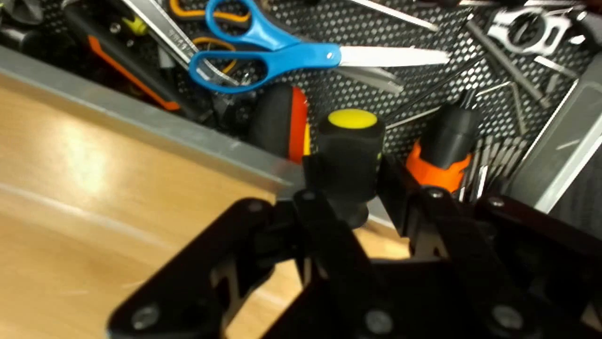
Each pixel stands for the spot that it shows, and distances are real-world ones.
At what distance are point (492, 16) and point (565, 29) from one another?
0.06 m

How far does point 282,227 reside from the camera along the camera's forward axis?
4.48 inches

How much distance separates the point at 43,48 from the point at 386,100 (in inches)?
11.77

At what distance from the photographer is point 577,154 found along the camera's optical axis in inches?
10.47

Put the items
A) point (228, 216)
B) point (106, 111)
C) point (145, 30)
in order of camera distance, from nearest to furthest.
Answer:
point (228, 216)
point (106, 111)
point (145, 30)

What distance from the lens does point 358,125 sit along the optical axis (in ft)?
0.51

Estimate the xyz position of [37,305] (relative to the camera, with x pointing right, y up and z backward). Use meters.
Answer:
(-0.188, -0.096, -0.246)

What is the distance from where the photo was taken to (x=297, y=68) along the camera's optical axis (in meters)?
0.30

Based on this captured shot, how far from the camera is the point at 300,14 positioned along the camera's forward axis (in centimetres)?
29.3

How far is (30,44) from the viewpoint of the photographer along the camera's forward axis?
0.941 feet

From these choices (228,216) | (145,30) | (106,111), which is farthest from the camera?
(145,30)

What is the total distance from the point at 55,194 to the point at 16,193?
26mm

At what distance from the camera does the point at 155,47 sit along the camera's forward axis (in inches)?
11.57

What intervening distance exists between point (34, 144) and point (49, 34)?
0.14 metres

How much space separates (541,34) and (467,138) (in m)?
0.10

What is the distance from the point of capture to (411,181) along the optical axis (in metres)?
0.14

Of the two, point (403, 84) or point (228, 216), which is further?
point (403, 84)

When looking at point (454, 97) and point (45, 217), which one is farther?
point (454, 97)

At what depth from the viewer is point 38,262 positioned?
0.23 meters

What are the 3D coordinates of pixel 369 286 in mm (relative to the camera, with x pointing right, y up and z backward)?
(15, -25, -76)

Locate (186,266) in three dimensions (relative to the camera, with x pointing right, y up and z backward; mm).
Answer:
(-30, -25, -90)

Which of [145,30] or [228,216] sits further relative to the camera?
[145,30]

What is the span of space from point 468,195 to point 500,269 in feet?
0.88
